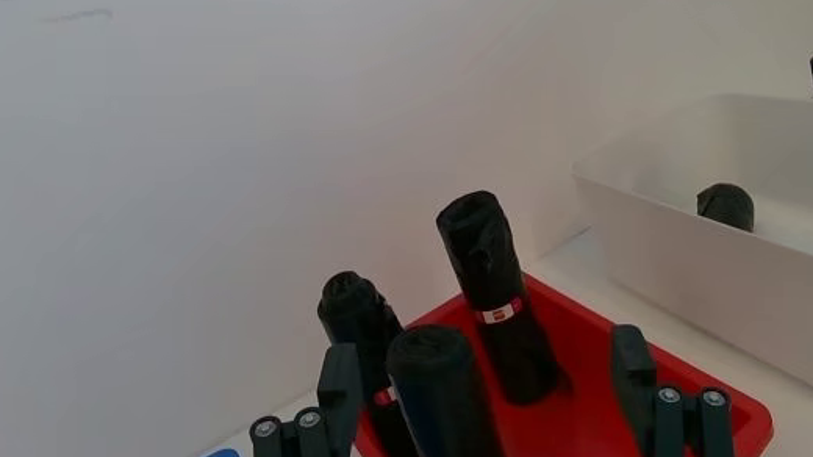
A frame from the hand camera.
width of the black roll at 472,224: 3.8 centimetres
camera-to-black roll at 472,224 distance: 39.3 centimetres
